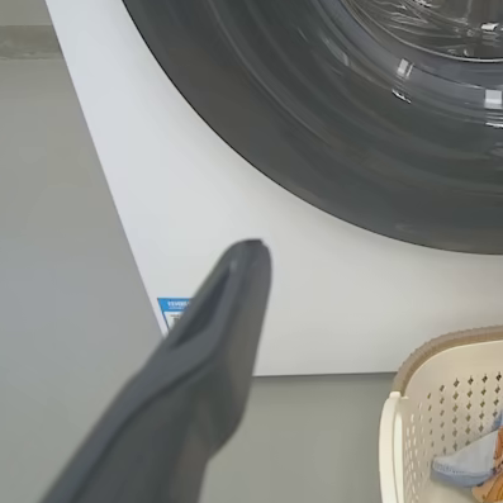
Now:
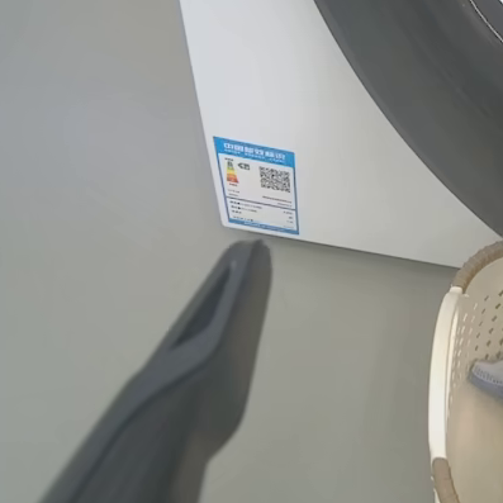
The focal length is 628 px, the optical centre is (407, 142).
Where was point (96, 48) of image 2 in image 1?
[37, 232]
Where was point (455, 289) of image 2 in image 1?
[394, 394]
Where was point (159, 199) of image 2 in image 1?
[114, 366]
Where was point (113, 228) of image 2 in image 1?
[73, 403]
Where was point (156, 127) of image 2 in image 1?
[103, 296]
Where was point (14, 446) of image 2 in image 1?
out of view
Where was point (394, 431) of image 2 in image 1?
out of view
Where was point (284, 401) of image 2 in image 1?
out of view
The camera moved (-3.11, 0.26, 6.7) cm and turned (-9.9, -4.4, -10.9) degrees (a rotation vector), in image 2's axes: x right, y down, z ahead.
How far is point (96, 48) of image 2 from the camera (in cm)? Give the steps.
In image 1: (37, 232)
Lens distortion: small
With the camera's turn undone = (37, 232) rotated by (9.9, 4.4, 10.9) degrees = (99, 58)
Disparity in y = 58 − 48 = 10 px
Pixels from centre = 58 − 142 = -84 px
Depth = (focal length × move down − pixels from centre × move ahead) ÷ disparity = (628 × 0.26 − (-84) × 6.7) ÷ 10 = (163.28 − (-562.8)) ÷ 10 = 726.08 ÷ 10 = 72.6 cm
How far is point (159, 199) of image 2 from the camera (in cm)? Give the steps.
In image 1: (114, 366)
Lens distortion: small
With the camera's turn undone = (114, 366) rotated by (9.9, 4.4, 10.9) degrees = (156, 195)
Disparity in y = 195 − 199 = -4 px, too small to triangulate
Depth by eye ≈ 59.1 cm
